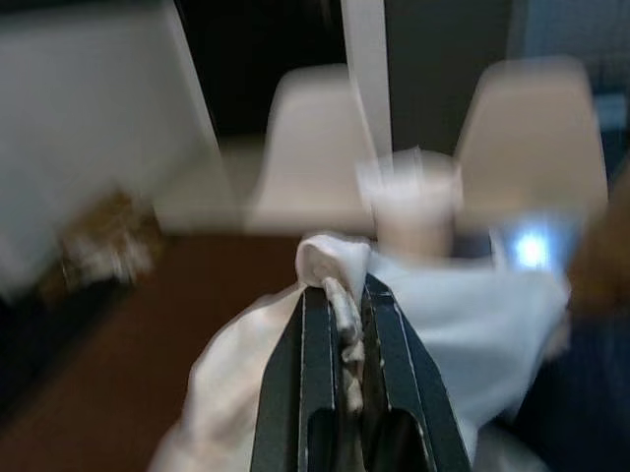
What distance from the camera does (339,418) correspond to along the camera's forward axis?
71mm

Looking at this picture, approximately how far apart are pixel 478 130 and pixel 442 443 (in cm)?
102.2

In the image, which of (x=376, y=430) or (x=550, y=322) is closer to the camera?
(x=376, y=430)

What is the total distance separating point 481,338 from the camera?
0.360 feet

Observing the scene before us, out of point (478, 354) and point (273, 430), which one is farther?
point (478, 354)

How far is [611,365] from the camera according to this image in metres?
0.150

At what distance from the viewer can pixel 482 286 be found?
0.123 metres

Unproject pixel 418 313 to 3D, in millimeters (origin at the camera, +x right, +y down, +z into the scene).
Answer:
(27, 21, 109)

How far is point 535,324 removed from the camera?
122mm

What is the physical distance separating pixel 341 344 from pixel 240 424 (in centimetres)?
3.9

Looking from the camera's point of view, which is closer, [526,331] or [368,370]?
[368,370]

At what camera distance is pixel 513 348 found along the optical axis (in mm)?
112

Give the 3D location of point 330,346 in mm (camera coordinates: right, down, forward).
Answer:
(2, 21, 76)

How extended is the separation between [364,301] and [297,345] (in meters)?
0.019

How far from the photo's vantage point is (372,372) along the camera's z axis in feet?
0.249

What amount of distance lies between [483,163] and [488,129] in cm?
8.1

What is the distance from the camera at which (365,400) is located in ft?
0.255

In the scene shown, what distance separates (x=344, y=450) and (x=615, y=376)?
0.130 meters

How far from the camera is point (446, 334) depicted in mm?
108

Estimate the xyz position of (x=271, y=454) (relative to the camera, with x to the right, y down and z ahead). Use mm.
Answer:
(-7, 35, 63)

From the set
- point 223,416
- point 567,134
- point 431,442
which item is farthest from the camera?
point 567,134

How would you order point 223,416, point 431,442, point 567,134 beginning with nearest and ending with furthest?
point 431,442 < point 223,416 < point 567,134

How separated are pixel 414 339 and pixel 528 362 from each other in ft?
0.186
